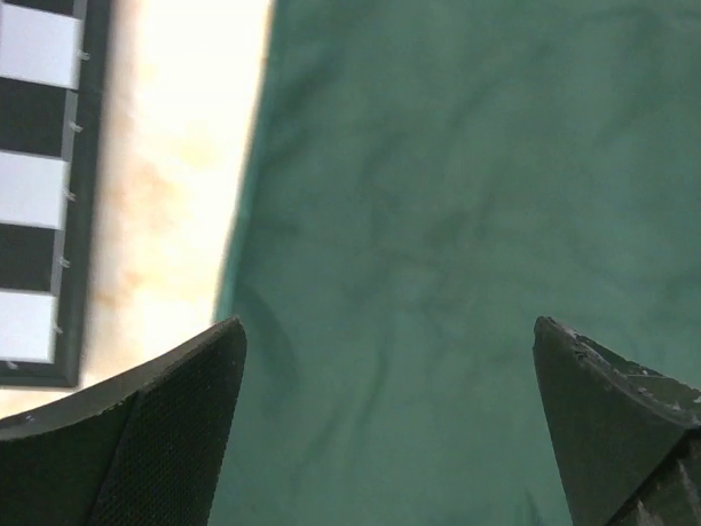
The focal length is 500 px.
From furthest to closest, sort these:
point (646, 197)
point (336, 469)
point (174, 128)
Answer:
point (646, 197)
point (336, 469)
point (174, 128)

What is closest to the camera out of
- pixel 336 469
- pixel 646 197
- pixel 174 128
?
pixel 174 128

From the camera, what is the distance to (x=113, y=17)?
0.27 metres

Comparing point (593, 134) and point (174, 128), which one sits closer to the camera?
point (174, 128)

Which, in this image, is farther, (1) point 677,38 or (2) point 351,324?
(1) point 677,38

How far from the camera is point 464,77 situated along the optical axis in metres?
0.32

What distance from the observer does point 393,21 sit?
12.22 inches

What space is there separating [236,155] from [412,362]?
0.17 metres

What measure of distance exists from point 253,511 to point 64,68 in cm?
27.8

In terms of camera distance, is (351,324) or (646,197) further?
(646,197)

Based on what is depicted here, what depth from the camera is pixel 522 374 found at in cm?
34.0

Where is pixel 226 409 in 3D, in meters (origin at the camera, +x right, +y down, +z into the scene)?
(-0.033, 0.039, 0.133)

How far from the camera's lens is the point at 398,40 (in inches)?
12.27

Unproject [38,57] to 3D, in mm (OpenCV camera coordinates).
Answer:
(-159, -105, 265)

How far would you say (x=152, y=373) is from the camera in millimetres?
103

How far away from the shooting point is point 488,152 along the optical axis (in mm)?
325

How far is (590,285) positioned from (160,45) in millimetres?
319

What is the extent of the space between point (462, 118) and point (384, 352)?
0.16m

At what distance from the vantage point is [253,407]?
31.4 cm

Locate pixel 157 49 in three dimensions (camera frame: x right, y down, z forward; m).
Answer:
(-0.110, -0.122, 0.292)

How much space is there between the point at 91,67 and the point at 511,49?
9.94 inches

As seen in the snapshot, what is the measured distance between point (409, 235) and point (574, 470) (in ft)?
0.72

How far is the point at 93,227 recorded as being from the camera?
27.5 centimetres
